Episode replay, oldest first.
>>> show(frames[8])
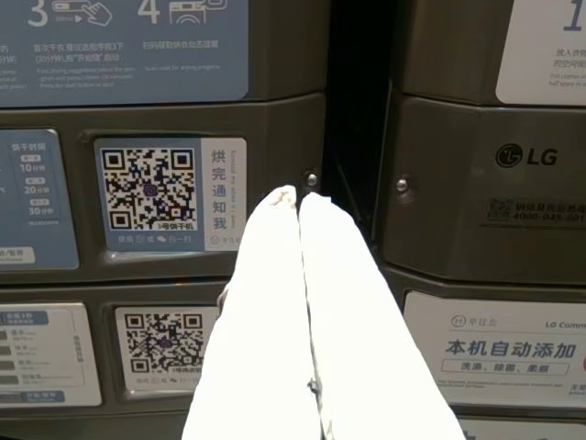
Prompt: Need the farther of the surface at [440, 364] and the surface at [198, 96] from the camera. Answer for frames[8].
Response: Looks like the surface at [440, 364].

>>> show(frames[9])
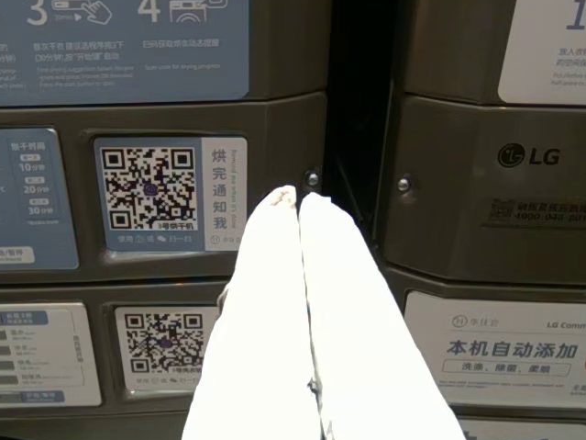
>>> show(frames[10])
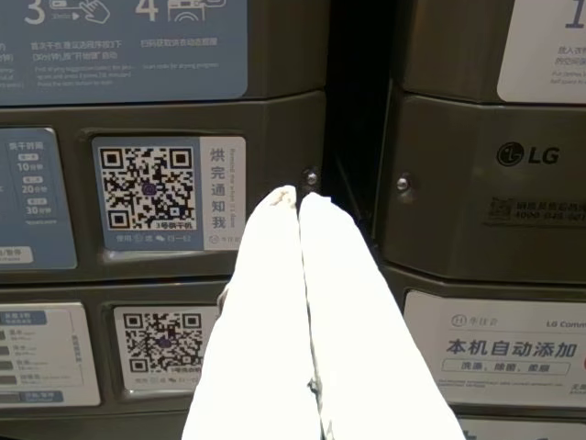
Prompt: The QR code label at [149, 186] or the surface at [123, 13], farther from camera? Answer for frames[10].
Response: The QR code label at [149, 186], by depth.

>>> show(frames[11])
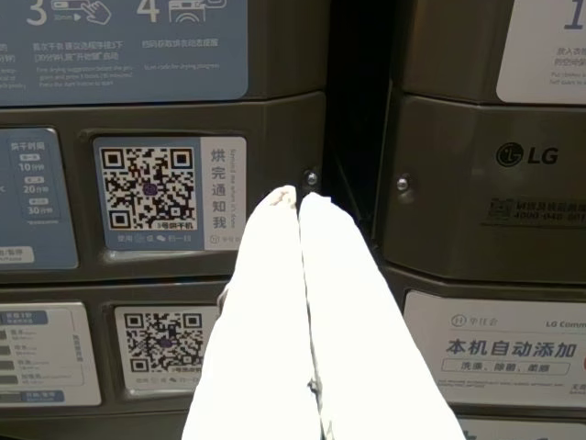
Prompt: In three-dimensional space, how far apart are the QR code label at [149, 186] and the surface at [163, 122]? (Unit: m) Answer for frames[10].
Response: About 0.048m, straight-line.

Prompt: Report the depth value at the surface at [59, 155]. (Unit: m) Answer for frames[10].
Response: Approximately 0.380m.

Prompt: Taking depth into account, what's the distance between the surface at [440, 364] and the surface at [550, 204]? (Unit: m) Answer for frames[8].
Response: My estimate is 0.154m.

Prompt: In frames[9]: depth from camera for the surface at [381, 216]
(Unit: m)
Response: Somewhere near 0.464m.

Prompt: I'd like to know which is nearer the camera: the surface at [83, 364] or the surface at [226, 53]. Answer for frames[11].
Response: That's the surface at [226, 53].

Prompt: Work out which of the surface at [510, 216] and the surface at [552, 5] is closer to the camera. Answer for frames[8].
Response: That would be the surface at [552, 5].

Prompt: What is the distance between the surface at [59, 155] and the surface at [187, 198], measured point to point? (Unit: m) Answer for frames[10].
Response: Estimated: 0.089m.

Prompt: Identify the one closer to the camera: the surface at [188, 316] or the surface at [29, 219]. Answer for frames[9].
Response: Looks like the surface at [29, 219].

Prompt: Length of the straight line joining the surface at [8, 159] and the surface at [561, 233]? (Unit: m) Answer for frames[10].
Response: I get 0.376m.

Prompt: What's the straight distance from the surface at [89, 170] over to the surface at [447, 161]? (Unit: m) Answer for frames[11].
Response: Best guess: 0.239m.

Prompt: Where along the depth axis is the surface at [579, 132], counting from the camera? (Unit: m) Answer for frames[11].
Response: Looks like 0.399m.

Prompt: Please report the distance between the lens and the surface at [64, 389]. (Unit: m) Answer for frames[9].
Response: I'd say 0.475m.

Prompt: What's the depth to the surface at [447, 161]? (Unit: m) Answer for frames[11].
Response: About 0.416m from the camera.

